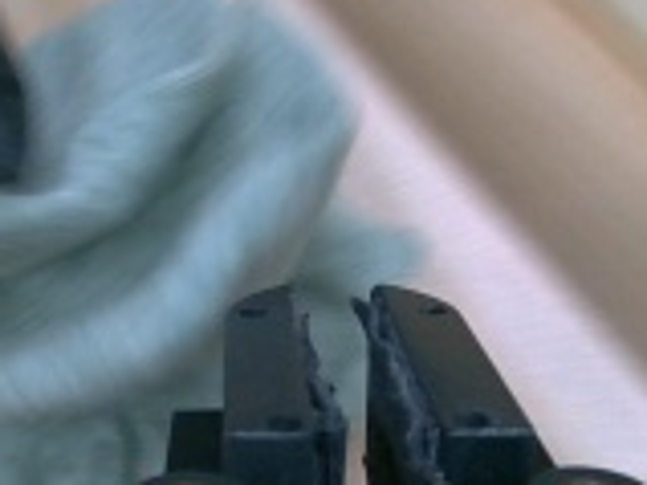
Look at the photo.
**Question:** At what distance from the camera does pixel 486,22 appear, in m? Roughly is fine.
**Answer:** 0.18

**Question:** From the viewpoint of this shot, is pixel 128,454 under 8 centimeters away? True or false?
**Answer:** False

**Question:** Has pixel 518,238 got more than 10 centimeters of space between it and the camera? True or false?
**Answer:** True

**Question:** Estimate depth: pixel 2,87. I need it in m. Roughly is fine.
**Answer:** 0.10

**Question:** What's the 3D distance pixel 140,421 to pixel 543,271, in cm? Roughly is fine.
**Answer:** 8

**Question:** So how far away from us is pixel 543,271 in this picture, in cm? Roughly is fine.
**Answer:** 16

